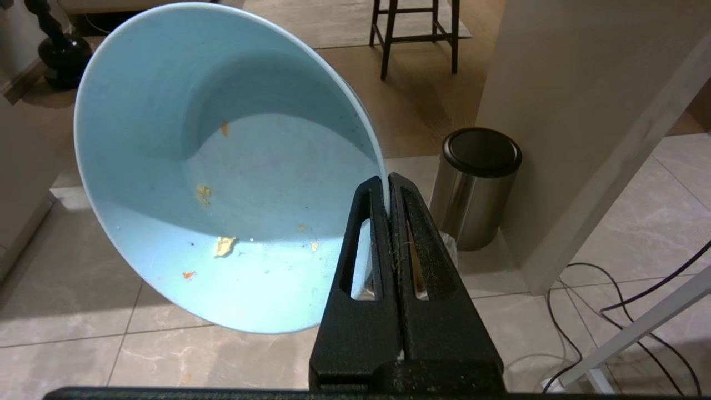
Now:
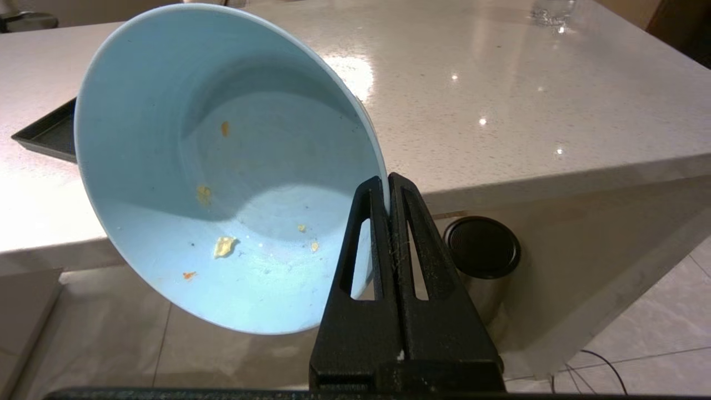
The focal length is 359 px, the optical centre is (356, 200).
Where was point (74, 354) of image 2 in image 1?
[64, 257]
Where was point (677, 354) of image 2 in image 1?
[674, 277]
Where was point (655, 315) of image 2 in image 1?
[654, 243]
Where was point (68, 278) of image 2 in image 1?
[61, 192]
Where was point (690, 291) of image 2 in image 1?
[690, 225]
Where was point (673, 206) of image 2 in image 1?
[683, 33]
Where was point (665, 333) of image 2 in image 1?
[663, 259]
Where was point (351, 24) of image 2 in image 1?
out of view
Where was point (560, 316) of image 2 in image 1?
[559, 212]
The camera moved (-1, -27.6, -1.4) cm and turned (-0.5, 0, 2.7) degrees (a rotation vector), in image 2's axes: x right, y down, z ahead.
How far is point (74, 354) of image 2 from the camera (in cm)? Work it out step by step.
In image 1: (64, 257)
Lens distortion: small
Corrected for the turn = (64, 257) rotated by (0.5, 0, -2.7) degrees = (67, 267)
Shift in y = 267 - 354 = -87 px
Pixels from centre = 267 - 200 = 67 px
Depth = (focal length * move down - pixels from centre * move ahead) / shift = (359 * (-27.6) - 67 * (-1.4)) / (-87) = (-9908.4 - (-93.8)) / (-87) = -9814.6 / (-87) = 112.8 cm
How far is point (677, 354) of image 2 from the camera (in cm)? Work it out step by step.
In image 1: (674, 277)
Lens distortion: small
Corrected for the turn = (674, 277) rotated by (0.5, 0, -2.7) degrees = (677, 259)
Shift in y = 259 - 354 = -95 px
Pixels from centre = 259 - 200 = 59 px
Depth = (focal length * move down - pixels from centre * move ahead) / shift = (359 * (-27.6) - 59 * (-1.4)) / (-95) = (-9908.4 - (-82.6)) / (-95) = -9825.8 / (-95) = 103.4 cm
